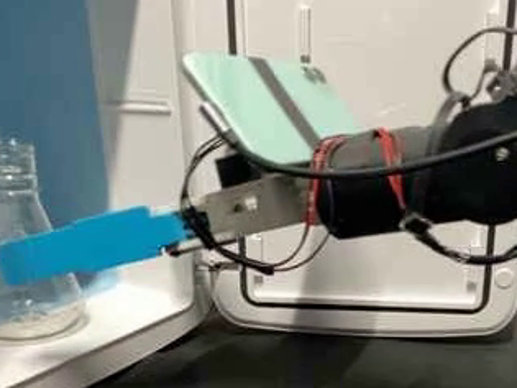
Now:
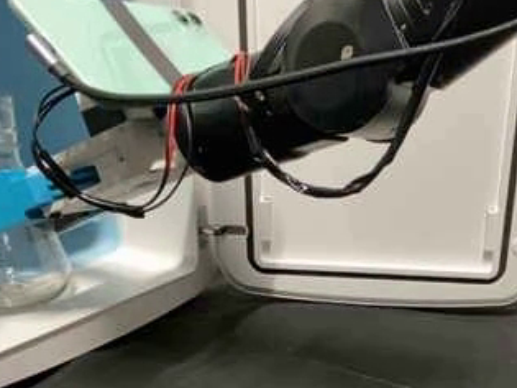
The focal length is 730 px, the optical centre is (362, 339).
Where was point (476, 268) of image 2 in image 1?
[460, 299]
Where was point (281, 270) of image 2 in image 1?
[273, 303]
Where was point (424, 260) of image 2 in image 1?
[410, 292]
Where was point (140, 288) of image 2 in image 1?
[141, 323]
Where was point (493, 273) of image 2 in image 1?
[476, 304]
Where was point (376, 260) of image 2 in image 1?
[365, 292]
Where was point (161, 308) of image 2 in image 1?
[158, 342]
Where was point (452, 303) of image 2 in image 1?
[438, 332]
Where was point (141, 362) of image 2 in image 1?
out of view
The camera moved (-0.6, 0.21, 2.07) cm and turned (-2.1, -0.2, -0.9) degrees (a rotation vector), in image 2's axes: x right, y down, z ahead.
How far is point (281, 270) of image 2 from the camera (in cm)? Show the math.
Match in image 1: (273, 303)
Lens distortion: small
Corrected for the turn = (273, 303) rotated by (2.1, 0.2, 0.9) degrees = (276, 275)
Disparity in x = 276 - 281 = -5 px, too small to triangulate
Estimated depth ≈ 58.1 cm
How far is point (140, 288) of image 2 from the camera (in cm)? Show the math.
Match in image 1: (141, 323)
Lens distortion: small
Corrected for the turn = (141, 323) rotated by (2.1, 0.2, 0.9) degrees = (144, 293)
Disparity in y = 293 - 288 = 5 px, too small to triangulate
Estimated depth ≈ 49.3 cm
